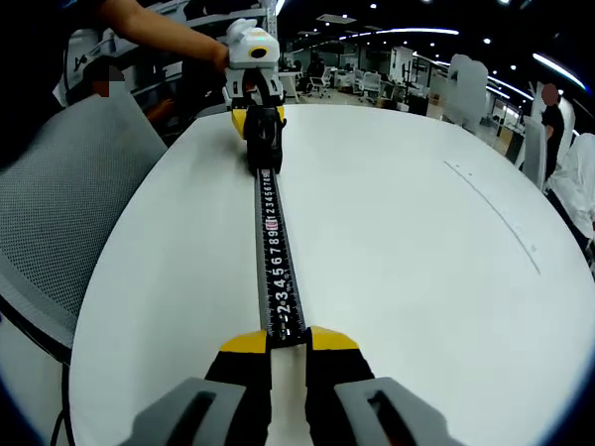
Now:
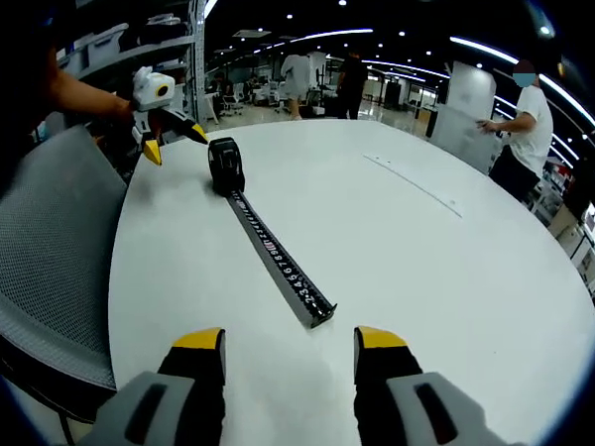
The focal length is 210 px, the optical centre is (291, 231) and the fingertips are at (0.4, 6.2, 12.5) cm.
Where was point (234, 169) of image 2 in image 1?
[269, 143]
